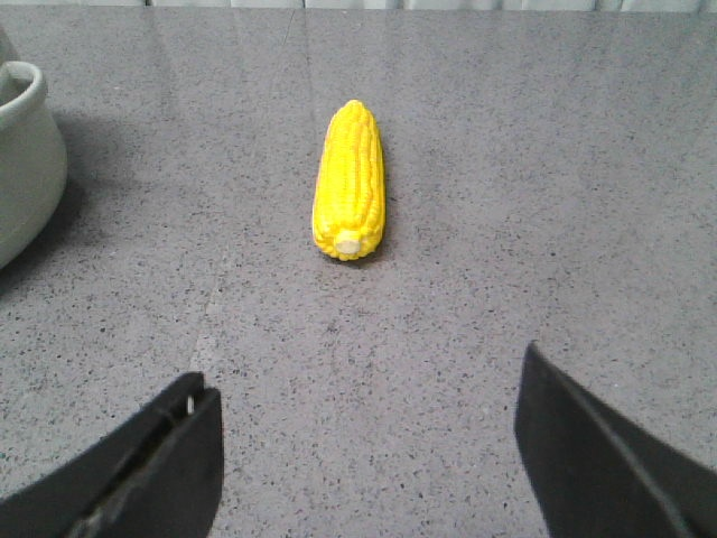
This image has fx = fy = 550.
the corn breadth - 5 centimetres.
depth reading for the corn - 37 centimetres.
